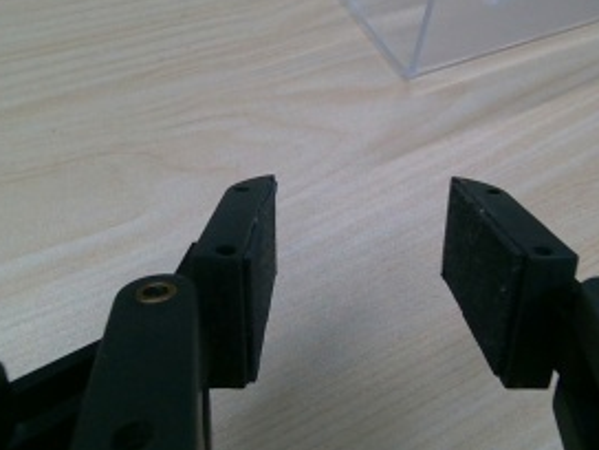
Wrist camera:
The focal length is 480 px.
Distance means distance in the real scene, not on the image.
**How distant is the spot at pixel column 364, row 184 from the spot at pixel column 60, row 93?**
~11.4 cm

**What's the camera's distance to the spot at pixel column 338, row 153?**
~16.6 cm

**Which of the spot at pixel column 364, row 184 and the spot at pixel column 168, row 318 is the camera farther from?**
the spot at pixel column 364, row 184

**Any idea how far the spot at pixel column 338, row 153 is from the spot at pixel column 168, row 318?**
~10.9 cm

**Work out how far the spot at pixel column 29, row 164 is from the camera's viewpoint.**
~15.9 cm

**Need depth of the spot at pixel column 333, row 25 from the camera.**
~20.2 cm

**What's the depth to the spot at pixel column 190, row 38?**
~19.4 cm

